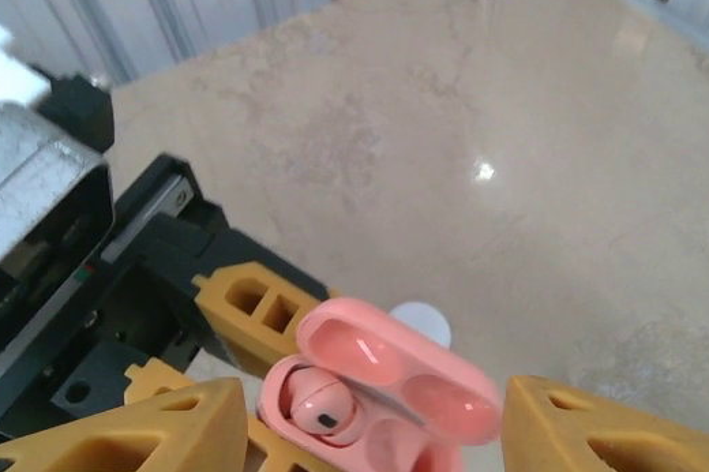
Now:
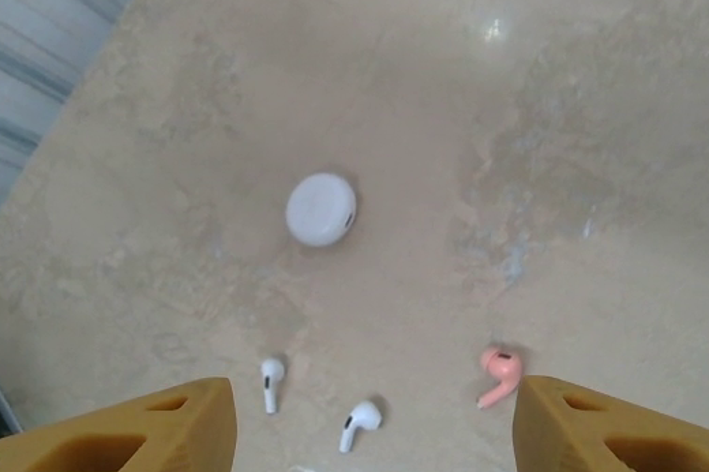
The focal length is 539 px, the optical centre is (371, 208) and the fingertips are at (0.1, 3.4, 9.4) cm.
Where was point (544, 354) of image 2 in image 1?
out of view
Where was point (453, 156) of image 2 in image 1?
[547, 362]
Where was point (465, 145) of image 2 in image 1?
[560, 360]
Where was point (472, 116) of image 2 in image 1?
[575, 338]
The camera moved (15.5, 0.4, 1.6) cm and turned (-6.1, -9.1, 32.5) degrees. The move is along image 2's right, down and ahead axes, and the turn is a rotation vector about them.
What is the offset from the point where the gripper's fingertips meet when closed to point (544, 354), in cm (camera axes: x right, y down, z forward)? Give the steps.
In image 1: out of view, so can't triangulate
Depth ≈ 27.1 cm
Right of the camera = (x - centre x) * depth / focal length = (544 - 371) * 27.1 / 539 = 8.7 cm
Down from the camera = (y - centre y) * depth / focal length = (354 - 208) * 27.1 / 539 = 7.3 cm
Offset = (right, down, depth) - fingertips = (8.7, 7.3, 27.1) - (0.1, 3.4, 9.4) = (8.6, 3.9, 17.7) cm
If I closed now, would that point be between the fingertips? no
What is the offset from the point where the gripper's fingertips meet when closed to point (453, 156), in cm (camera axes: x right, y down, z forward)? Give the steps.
In image 1: (547, 362)
Lens distortion: small
With the camera's turn undone = (547, 362) rotated by (6.1, 9.1, -32.5) degrees = (684, 164)
Shift in x = 684 - 453 = 231 px
Pixels from centre = 684 - 371 = 313 px
Depth = (focal length * move right - pixels from centre * move ahead) / shift = (539 * 15.5 - 313 * 1.6) / 231 = (8354.5 - 500.8) / 231 = 7853.7 / 231 = 34.0 cm
Right of the camera = (x - centre x) * depth / focal length = (453 - 371) * 34.0 / 539 = 5.2 cm
Down from the camera = (y - centre y) * depth / focal length = (156 - 208) * 34.0 / 539 = -3.3 cm
Offset = (right, down, depth) - fingertips = (5.2, -3.3, 34.0) - (0.1, 3.4, 9.4) = (5.1, -6.7, 24.6) cm
If I closed now, would that point be between the fingertips? no
